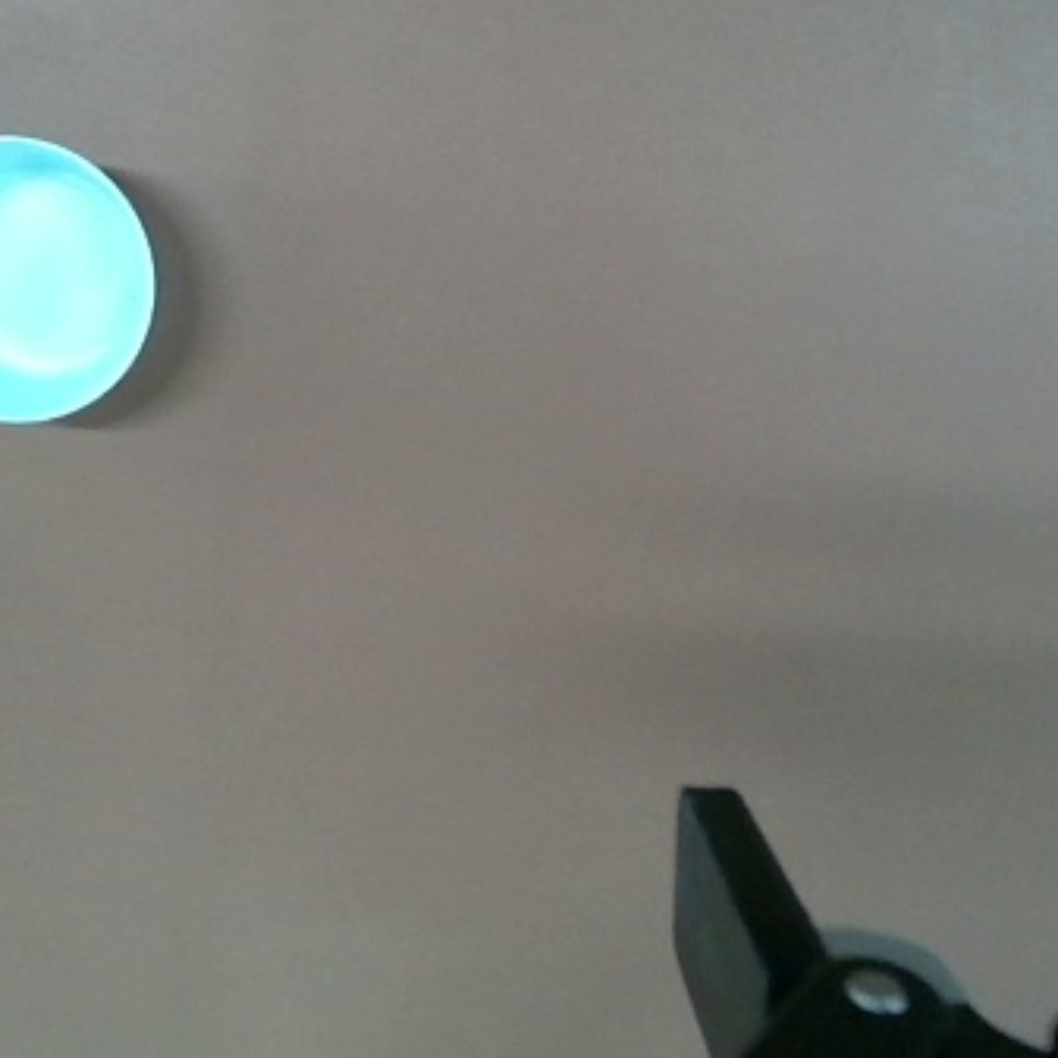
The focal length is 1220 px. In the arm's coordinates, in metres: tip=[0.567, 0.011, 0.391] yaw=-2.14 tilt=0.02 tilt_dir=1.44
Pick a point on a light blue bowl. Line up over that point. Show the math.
Light blue bowl: at (10, 259)
Where the gripper would land: (396, 396)
Gap right in the picture ~ -0.171 m
Gap up in the picture ~ 0.064 m
Picture right, in the arm's axes = (cos(yaw), sin(yaw)) = (cos(-2.14), sin(-2.14)) = (-0.539, -0.842)
Picture up, in the arm's axes = (-sin(yaw), cos(yaw)) = (0.842, -0.539)
Move = gap right * picture right + gap up * picture up = -0.171 * (-0.539, -0.842) + 0.064 * (0.842, -0.539) = (0.146, 0.109) m
Target = tip + move = (0.567, 0.011) + (0.146, 0.109) = (0.713, 0.120) m
Distance to move = sqrt(0.146**2 + 0.109**2) = 0.182 m
Lined up before moving (within 0.02 m)? 0.182 >= 0.02, so no
